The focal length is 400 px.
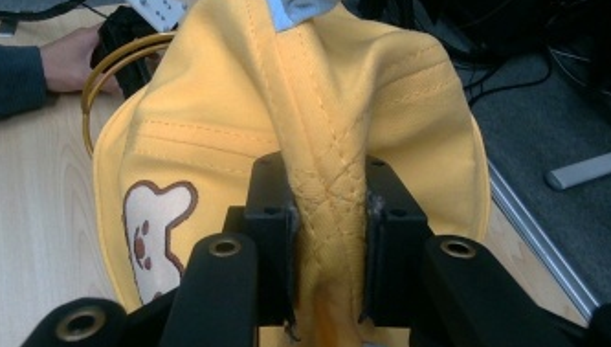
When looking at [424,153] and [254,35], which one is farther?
[424,153]

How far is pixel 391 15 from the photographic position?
5.519 ft

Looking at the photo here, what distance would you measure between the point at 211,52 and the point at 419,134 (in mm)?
74

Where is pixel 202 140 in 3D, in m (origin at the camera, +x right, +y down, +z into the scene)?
(-0.031, -0.010, 0.119)

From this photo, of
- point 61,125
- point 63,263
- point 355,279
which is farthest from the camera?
point 61,125

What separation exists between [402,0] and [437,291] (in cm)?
159.9

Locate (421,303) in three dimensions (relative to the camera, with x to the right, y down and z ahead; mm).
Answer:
(22, 25, 79)

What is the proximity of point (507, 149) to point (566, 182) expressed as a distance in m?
0.20

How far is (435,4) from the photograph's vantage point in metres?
1.51

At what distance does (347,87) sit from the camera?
9.5 cm

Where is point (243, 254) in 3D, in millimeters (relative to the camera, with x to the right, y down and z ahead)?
(-11, 14, 69)

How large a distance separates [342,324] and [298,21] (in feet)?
0.23

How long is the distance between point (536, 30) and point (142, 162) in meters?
1.96

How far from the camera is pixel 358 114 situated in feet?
0.31

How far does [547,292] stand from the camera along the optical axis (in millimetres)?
470

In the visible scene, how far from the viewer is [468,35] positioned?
5.218 ft

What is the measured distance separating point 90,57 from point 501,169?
1.33 metres

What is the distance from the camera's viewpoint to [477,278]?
6.6cm

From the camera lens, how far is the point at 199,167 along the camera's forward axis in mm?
117

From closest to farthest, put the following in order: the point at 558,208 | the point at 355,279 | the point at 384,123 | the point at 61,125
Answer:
the point at 355,279
the point at 384,123
the point at 61,125
the point at 558,208

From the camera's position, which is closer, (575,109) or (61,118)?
(61,118)

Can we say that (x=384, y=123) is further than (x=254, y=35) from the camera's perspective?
Yes

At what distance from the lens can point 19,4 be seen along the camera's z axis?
1276 millimetres
